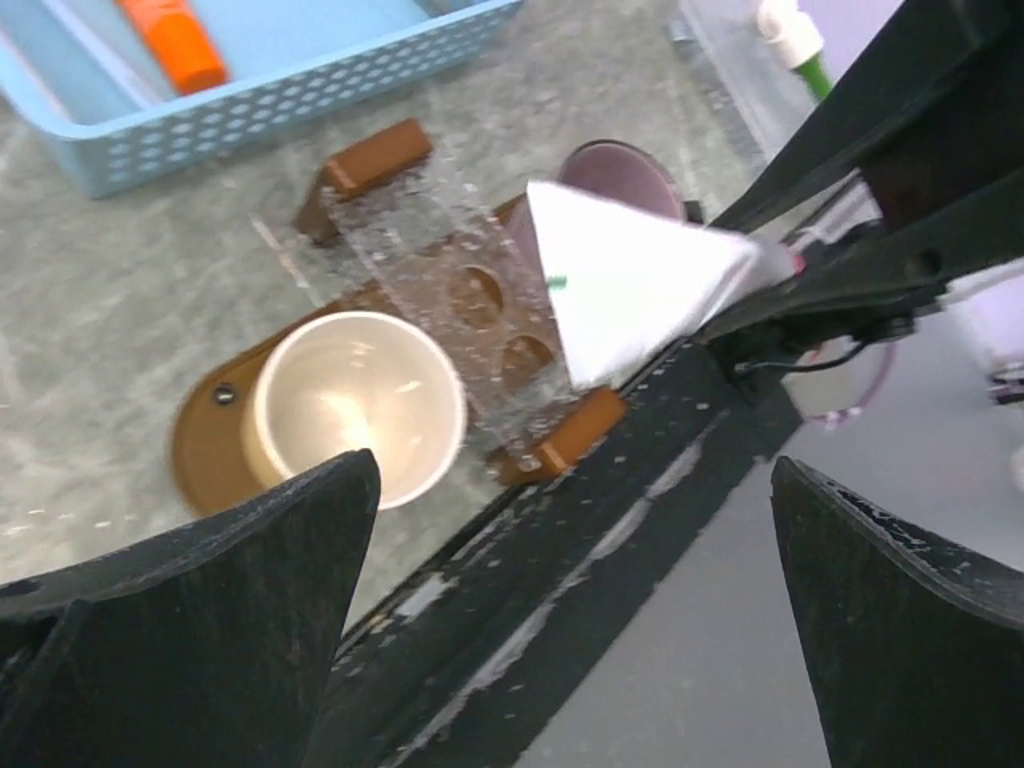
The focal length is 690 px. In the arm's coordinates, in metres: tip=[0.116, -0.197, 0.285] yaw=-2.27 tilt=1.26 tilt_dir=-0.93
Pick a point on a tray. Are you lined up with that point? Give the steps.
Tray: at (340, 63)
Spot straight below the gripper: (296, 543)
Error right in the image ≈ -0.027 m (measured in the arm's xy plane; from this camera angle, the point appears right of the landing spot)
Error up in the image ≈ 0.236 m
Image right, in the arm's axes = (cos(yaw), sin(yaw)) = (cos(-2.27), sin(-2.27)) = (-0.644, -0.765)
Image up, in the arm's axes = (-sin(yaw), cos(yaw)) = (0.765, -0.644)
Move = error right × image right + error up × image up = -0.027 × (-0.644, -0.765) + 0.236 × (0.765, -0.644) = (0.198, -0.131) m
Goal = tip + move = (0.116, -0.197) + (0.198, -0.131) = (0.314, -0.328) m
Distance to move = √(0.198² + (-0.131)²) = 0.237 m
Lined up (within 0.02 m)? 0.237 ≥ 0.02, so no
